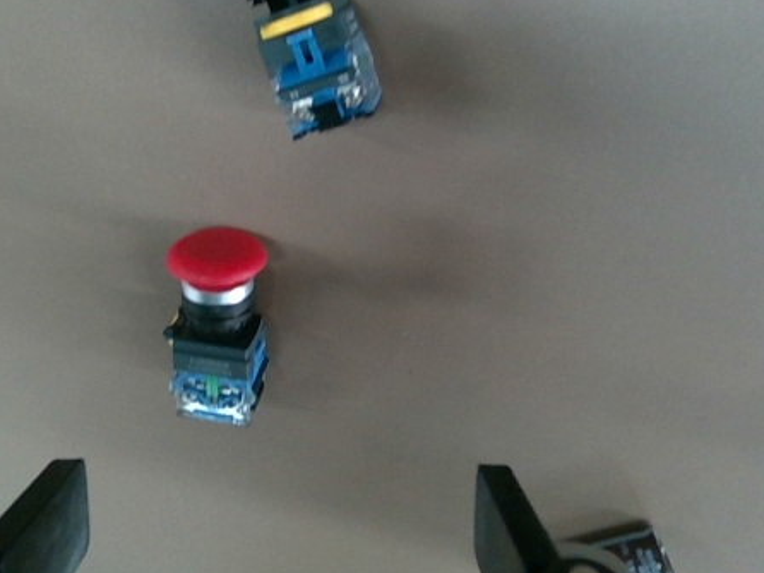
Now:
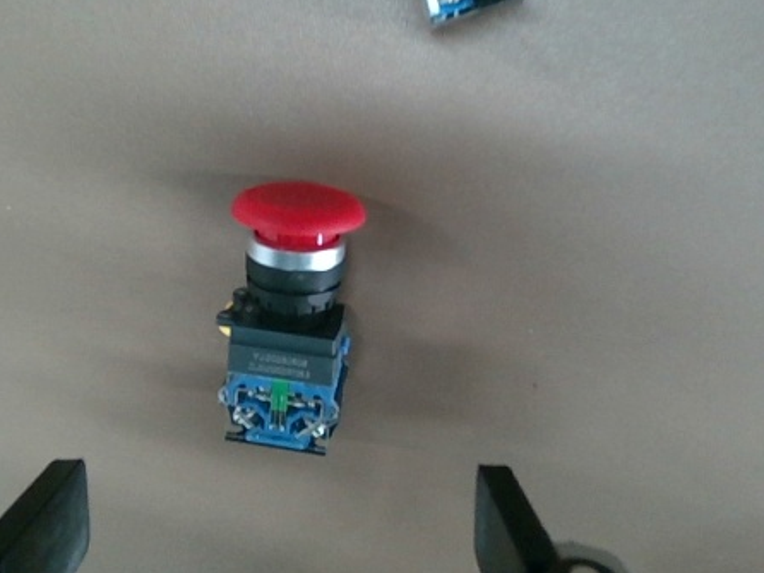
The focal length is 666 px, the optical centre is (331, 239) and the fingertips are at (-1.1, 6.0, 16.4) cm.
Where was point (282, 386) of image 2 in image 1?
[214, 380]
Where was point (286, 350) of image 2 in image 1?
[213, 357]
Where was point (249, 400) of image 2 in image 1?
[191, 389]
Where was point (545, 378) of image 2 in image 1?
[417, 367]
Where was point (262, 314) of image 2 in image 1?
[196, 332]
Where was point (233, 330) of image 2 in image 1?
[175, 342]
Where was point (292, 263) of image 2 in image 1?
[213, 300]
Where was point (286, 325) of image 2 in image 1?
[213, 339]
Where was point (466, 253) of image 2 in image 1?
[348, 276]
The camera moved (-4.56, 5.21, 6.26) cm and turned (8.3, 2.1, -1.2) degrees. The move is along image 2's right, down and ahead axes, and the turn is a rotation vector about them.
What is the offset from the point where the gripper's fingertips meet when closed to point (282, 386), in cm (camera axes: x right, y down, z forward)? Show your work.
Match in image 1: (214, 380)
Lens distortion: small
With the camera's turn undone = (214, 380) rotated by (-8.3, -2.1, 1.2) degrees = (179, 483)
Shift in x = 179 - 282 = -103 px
Pixels from centre = 179 - 331 = -152 px
Depth = (focal length × move right - pixels from centre × move ahead) / shift = (666 × (-4.56) - (-152) × 6.26) / (-103) = (-3036.96 - (-951.52)) / (-103) = -2085.44 / (-103) = 20.2 cm
Right of the camera = (x - centre x) × depth / focal length = (282 - 331) × 20.2 / 666 = -1.5 cm
Down from the camera = (y - centre y) × depth / focal length = (386 - 239) × 20.2 / 666 = 4.5 cm
From the fingertips = (right, down, depth) - fingertips = (-1.5, 4.5, 20.2) - (-1.1, 6.0, 16.4) = (-0.4, -1.5, 3.8) cm
Between the fingers? no
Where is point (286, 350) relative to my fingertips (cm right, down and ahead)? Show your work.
Match in image 1: (213, 357)
Lens distortion: small
With the camera's turn undone = (213, 357) rotated by (-8.3, -2.1, 1.2) degrees = (179, 458)
Shift in y = 458 - 350 = 108 px
Pixels from centre = 458 - 239 = 219 px
Depth = (focal length × move down - pixels from centre × move ahead) / shift = (666 × 5.21 - 219 × 6.26) / 108 = (3469.86 - 1370.94) / 108 = 2098.92 / 108 = 19.4 cm
Right of the camera = (x - centre x) × depth / focal length = (286 - 331) × 19.4 / 666 = -1.3 cm
Down from the camera = (y - centre y) × depth / focal length = (350 - 239) × 19.4 / 666 = 3.2 cm
From the fingertips = (right, down, depth) - fingertips = (-1.3, 3.2, 19.4) - (-1.1, 6.0, 16.4) = (-0.2, -2.8, 3.0) cm
Between the fingers? no
